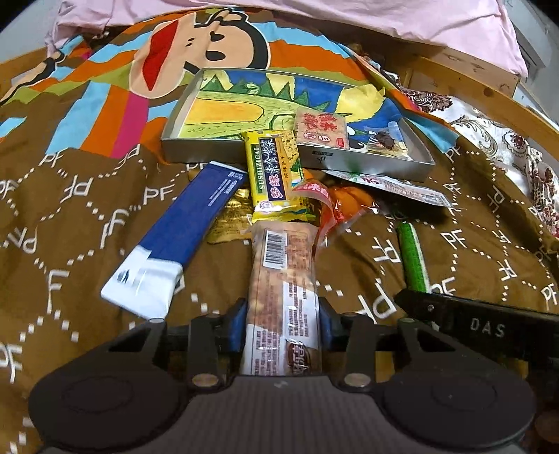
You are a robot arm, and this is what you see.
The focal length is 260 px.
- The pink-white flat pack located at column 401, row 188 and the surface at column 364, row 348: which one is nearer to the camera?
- the surface at column 364, row 348
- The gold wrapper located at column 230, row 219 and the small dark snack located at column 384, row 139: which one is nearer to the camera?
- the gold wrapper
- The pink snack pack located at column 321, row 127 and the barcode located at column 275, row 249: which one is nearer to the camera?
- the barcode
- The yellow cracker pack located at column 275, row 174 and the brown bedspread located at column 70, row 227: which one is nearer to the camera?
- the brown bedspread
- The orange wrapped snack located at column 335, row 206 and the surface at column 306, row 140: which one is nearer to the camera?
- the orange wrapped snack located at column 335, row 206
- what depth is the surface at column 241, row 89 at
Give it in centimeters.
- 40.0 centimeters
